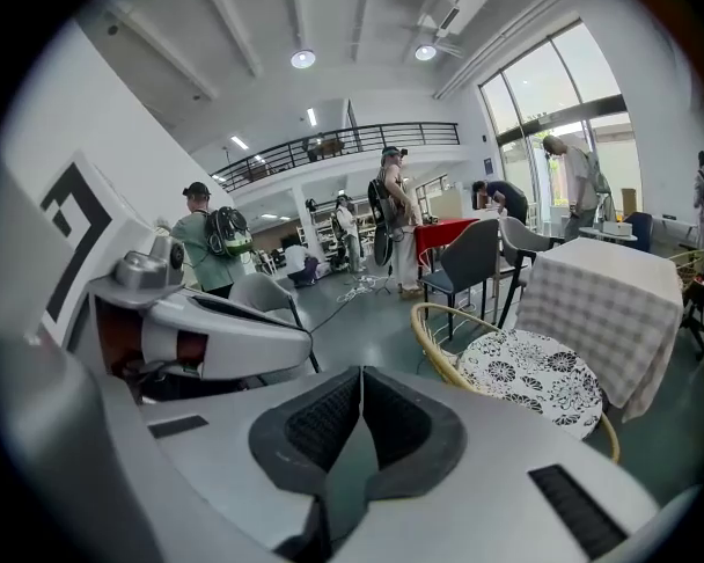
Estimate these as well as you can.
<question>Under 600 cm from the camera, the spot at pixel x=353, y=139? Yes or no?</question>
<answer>Yes.</answer>
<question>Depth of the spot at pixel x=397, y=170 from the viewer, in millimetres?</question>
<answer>Depth: 1451 mm.</answer>
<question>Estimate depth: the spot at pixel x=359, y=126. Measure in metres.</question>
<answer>It's about 3.636 m away.</answer>
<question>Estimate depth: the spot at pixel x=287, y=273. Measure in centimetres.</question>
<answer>It's about 330.8 cm away.</answer>
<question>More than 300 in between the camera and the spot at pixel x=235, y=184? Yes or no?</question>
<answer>No.</answer>
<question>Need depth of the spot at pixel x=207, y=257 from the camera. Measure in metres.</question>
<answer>Depth: 1.147 m.</answer>
